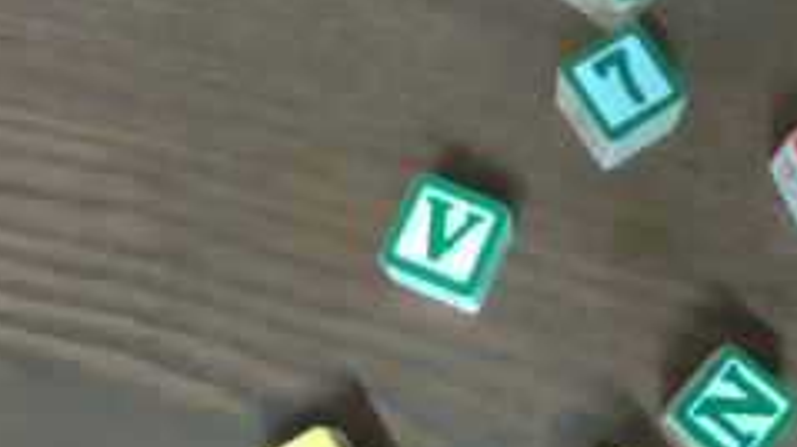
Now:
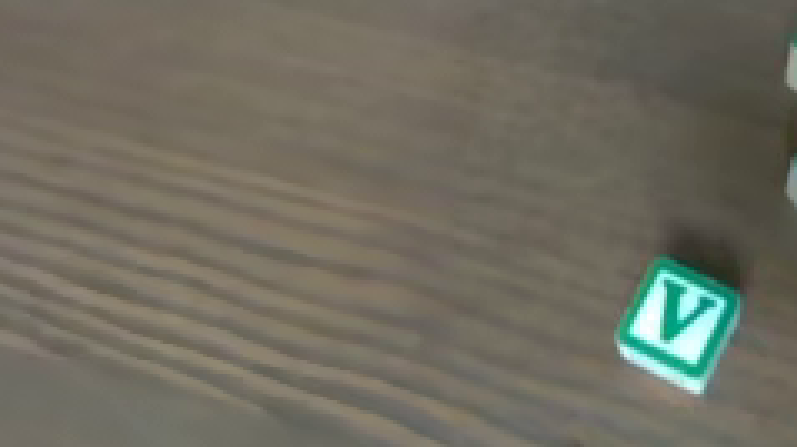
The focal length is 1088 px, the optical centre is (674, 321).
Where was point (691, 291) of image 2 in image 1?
[458, 207]
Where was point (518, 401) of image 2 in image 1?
[282, 332]
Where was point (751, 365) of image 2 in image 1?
[529, 281]
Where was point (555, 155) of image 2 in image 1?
[308, 69]
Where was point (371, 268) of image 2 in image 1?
[108, 197]
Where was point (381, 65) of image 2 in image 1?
out of view
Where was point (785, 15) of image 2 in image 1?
out of view
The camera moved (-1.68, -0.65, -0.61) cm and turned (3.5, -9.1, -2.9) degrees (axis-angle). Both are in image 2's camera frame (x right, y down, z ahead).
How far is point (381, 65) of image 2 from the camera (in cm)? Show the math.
Match in image 1: out of view, so can't triangulate
Depth by eye ≈ 38.7 cm
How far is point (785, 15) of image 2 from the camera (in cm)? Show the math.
Match in image 1: out of view, so can't triangulate
Depth by eye ≈ 38.7 cm
